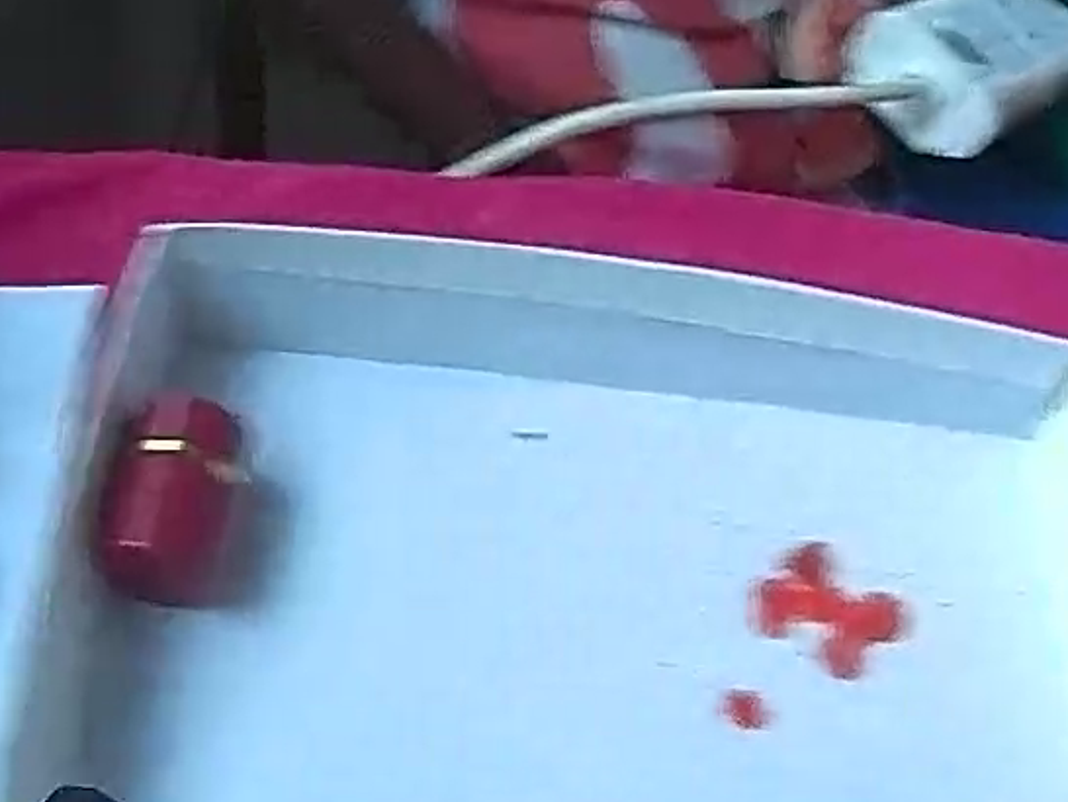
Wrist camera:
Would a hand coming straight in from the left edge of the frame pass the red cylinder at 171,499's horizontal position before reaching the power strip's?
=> yes
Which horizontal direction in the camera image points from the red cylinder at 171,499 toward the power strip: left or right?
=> right
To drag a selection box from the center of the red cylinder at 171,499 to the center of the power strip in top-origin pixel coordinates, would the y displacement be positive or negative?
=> negative
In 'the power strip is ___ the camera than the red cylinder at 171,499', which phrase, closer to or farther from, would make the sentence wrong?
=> closer to
